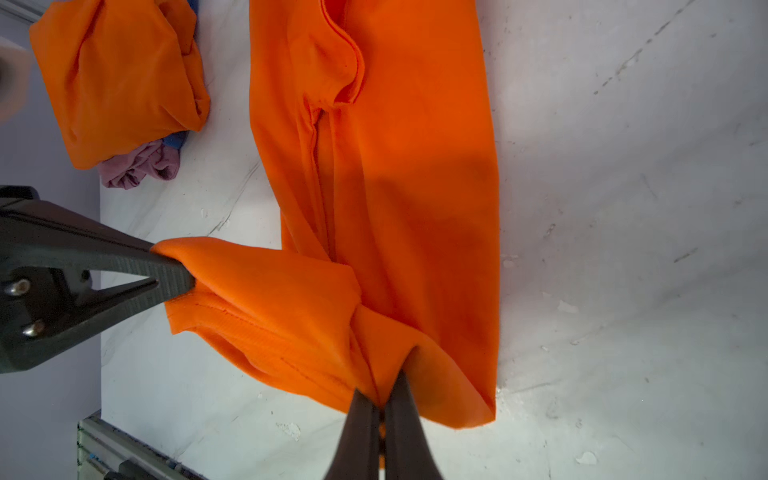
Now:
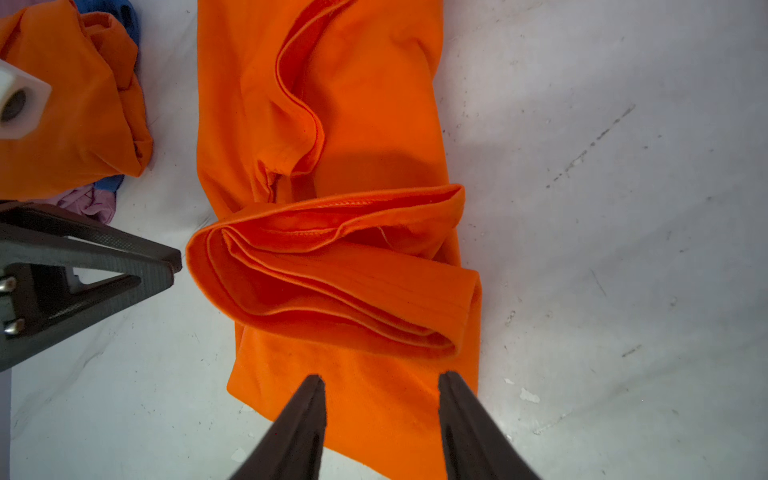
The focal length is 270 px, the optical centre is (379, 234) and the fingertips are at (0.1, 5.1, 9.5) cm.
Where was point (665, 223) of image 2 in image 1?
[734, 117]
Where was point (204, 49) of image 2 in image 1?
[255, 2]
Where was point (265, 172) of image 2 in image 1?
[309, 109]
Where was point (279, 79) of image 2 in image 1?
[323, 7]
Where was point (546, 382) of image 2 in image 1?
[586, 293]
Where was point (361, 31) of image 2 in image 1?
out of view
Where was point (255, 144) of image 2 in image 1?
[299, 84]
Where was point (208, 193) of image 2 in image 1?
[256, 138]
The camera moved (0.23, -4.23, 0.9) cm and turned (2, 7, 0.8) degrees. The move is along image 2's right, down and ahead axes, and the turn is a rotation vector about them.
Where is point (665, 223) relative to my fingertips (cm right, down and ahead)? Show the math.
Same point in image 1: (734, 117)
Lens distortion: small
With the camera's turn undone = (734, 117) rotated by (-2, -7, -0.8) degrees = (651, 138)
Shift in y = 138 − 223 = -85 px
Pixels from centre = 138 − 234 = -96 px
Depth = (focal length × move down − pixels from centre × move ahead) / shift = (270 × (-4.23) − (-96) × 0.9) / (-85) = (-1142.1 − (-86.4)) / (-85) = -1055.7 / (-85) = 12.4 cm
Right of the camera = (x − centre x) × depth / focal length = (665 − 379) × 12.4 / 270 = 13.1 cm
Down from the camera = (y − centre y) × depth / focal length = (223 − 234) × 12.4 / 270 = -0.5 cm
Offset = (right, down, depth) − fingertips = (13.1, -0.5, 12.4) − (0.1, 5.1, 9.5) = (13.0, -5.6, 2.9) cm
Between the fingers? no
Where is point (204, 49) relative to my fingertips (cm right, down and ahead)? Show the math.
Same point in image 1: (255, 2)
Lens distortion: small, but non-square pixels can throw off triangulation
Depth ≈ 21.6 cm
Right of the camera ≈ -14.1 cm
Down from the camera ≈ -13.8 cm
Offset = (right, down, depth) − fingertips = (-14.1, -13.8, 21.6) − (0.1, 5.1, 9.5) = (-14.2, -18.9, 12.1) cm
Between the fingers? no
